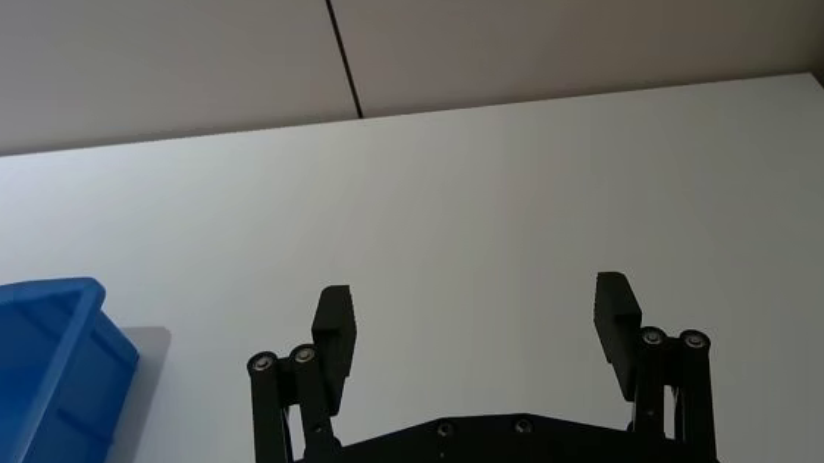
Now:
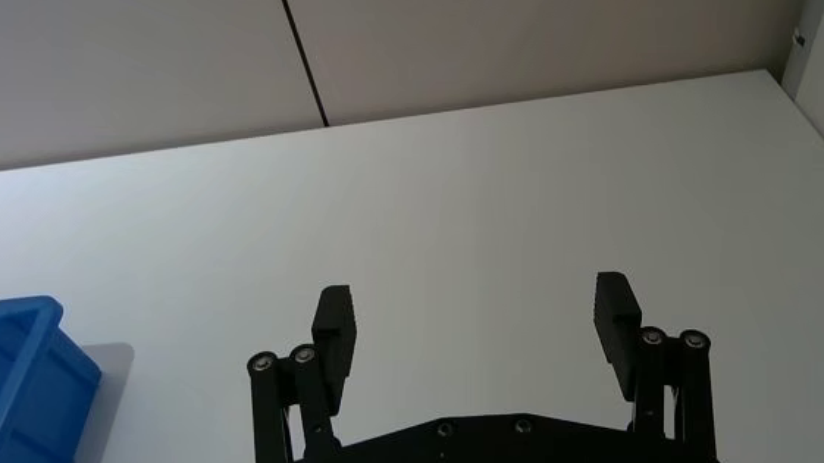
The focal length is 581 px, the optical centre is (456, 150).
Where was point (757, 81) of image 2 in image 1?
[800, 84]
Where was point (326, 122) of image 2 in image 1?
[361, 113]
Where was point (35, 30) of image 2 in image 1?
[82, 16]
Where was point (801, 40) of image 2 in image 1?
out of view
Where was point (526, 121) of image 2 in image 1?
[562, 119]
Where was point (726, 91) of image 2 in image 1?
[768, 94]
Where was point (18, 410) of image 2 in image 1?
[64, 388]
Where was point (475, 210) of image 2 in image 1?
[509, 208]
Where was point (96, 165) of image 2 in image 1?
[135, 150]
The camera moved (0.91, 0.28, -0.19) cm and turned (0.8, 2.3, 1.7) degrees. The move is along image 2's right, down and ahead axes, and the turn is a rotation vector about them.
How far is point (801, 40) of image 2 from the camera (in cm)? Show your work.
Same point in image 1: out of view, so can't triangulate
Estimated depth ≈ 48.3 cm
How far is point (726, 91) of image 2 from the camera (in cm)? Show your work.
Same point in image 1: (768, 94)
Lens distortion: small
With the camera's turn undone = (768, 94) rotated by (-0.8, -2.3, -1.7) degrees = (737, 95)
Disparity in x = 737 - 726 = 11 px
Pixels from centre = 737 - 456 = 281 px
Depth = (focal length * move right - pixels from centre * move ahead) / disparity = (581 * 0.91 - 281 * (-0.19)) / 11 = (528.71 - (-53.39)) / 11 = 582.1 / 11 = 52.9 cm
